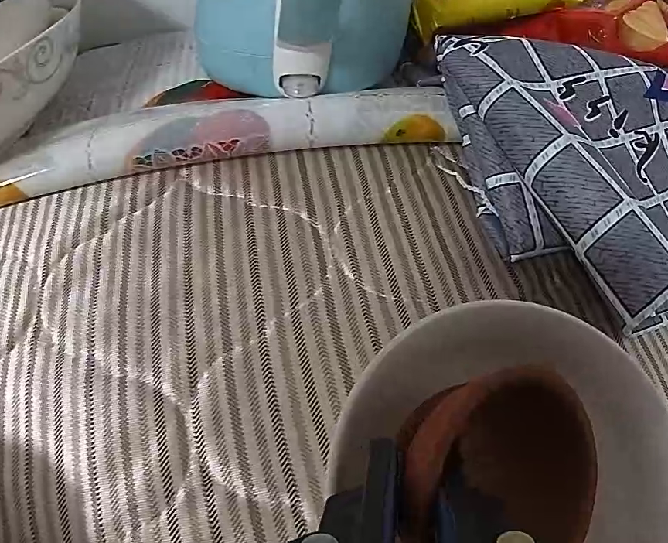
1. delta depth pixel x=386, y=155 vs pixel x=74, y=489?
Roughly 4.7 inches.
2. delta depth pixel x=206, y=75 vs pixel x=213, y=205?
Roughly 2.9 inches.
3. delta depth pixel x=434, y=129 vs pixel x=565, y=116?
Roughly 1.5 inches.
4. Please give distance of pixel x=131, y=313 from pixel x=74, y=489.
Roughly 3.2 inches.
